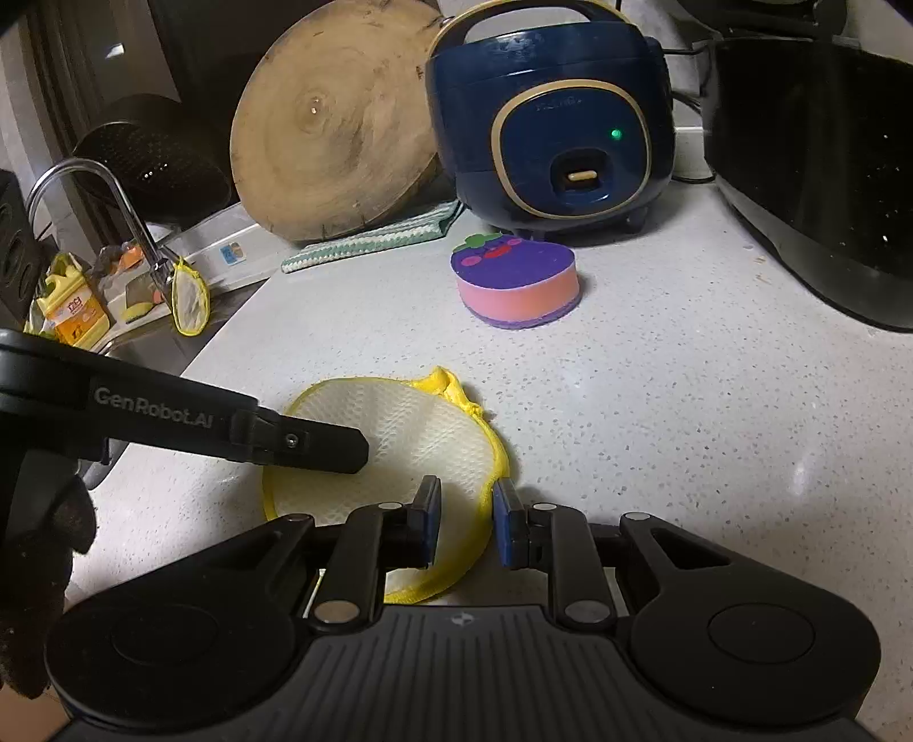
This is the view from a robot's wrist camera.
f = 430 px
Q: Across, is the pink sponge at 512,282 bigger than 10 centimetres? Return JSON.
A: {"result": false}
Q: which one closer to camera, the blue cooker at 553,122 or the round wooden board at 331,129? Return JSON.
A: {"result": "blue cooker"}
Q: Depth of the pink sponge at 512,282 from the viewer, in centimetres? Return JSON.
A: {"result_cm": 25.7}
